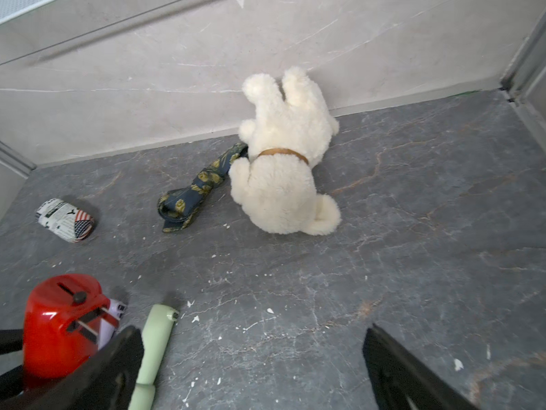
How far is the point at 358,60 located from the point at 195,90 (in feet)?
1.021

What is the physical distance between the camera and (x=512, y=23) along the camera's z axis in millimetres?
379

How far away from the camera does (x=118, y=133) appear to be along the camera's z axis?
54.2cm

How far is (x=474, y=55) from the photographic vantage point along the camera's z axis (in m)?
0.414

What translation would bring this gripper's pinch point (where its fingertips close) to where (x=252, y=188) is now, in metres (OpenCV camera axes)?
(-0.021, -0.070, 0.200)

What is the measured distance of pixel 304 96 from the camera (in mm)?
349

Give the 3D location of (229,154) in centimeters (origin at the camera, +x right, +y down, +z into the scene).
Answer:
(-8.1, -8.6, 41.2)

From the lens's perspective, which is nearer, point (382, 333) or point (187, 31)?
point (382, 333)

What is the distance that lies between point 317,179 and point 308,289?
170 mm

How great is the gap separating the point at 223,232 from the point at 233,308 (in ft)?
0.377

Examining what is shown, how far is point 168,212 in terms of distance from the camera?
0.392 meters

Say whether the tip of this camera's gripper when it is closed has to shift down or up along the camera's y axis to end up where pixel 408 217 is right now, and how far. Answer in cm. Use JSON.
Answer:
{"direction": "up", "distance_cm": 3.5}

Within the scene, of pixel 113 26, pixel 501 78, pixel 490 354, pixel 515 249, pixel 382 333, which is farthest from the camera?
pixel 501 78

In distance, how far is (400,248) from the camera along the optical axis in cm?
32.1

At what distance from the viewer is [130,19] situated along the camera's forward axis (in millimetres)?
358

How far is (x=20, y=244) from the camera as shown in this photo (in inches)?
18.60

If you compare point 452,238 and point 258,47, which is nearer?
point 452,238

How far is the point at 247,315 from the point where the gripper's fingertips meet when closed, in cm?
24.1

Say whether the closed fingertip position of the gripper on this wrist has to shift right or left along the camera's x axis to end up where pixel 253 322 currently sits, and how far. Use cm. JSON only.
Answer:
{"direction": "left", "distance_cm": 2.1}

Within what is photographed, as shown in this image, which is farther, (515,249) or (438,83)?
(438,83)

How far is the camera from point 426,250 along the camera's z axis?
1.028 feet

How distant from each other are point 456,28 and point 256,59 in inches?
12.54

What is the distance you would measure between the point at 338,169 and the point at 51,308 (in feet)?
1.249

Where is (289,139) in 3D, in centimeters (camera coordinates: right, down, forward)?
(2.2, -8.7, 32.9)

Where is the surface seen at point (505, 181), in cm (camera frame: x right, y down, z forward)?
(31.6, -3.0, 34.0)

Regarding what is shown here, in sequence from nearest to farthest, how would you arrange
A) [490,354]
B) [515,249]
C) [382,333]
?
[382,333] < [490,354] < [515,249]

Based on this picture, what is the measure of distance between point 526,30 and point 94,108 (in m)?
0.800
